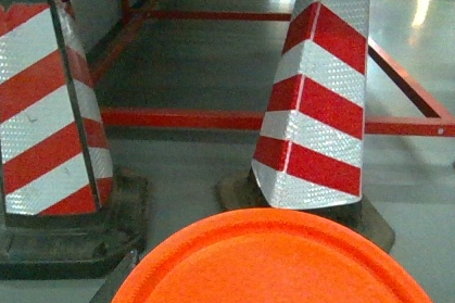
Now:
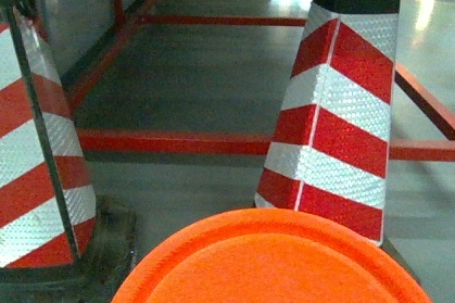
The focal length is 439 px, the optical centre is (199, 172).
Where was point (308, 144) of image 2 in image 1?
[296, 109]
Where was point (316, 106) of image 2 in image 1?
[302, 76]
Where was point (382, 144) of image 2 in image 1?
[358, 110]
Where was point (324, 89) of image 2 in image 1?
[308, 61]
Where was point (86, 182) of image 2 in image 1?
[105, 146]
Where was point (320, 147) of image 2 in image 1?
[305, 110]
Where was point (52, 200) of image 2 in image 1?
[80, 155]
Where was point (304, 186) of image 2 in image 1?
[292, 145]
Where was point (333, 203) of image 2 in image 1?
[318, 160]
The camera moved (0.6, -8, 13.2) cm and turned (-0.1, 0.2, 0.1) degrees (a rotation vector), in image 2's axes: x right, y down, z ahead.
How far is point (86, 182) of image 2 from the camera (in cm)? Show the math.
In image 1: (105, 146)
Lens distortion: small
Without the rotation = (105, 146) rotated by (0.1, -0.2, -0.1) degrees = (103, 145)
Shift in y = 145 − 182 = -37 px
Pixels from centre = 145 − 172 = -27 px
Depth = (focal length × move down − pixels from centre × move ahead) ÷ shift = (439 × (-8) − (-27) × 13.2) ÷ (-37) = (-3512 − (-356.4)) ÷ (-37) = -3155.6 ÷ (-37) = 85.3 cm
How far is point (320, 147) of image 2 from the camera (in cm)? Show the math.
In image 1: (305, 110)
Lens distortion: small
Without the rotation = (305, 110) rotated by (0.1, -0.2, -0.1) degrees = (303, 109)
Shift in y = 109 − 147 = -38 px
Pixels from centre = 109 − 172 = -63 px
Depth = (focal length × move down − pixels from centre × move ahead) ÷ shift = (439 × (-8) − (-63) × 13.2) ÷ (-38) = (-3512 − (-831.6)) ÷ (-38) = -2680.4 ÷ (-38) = 70.5 cm
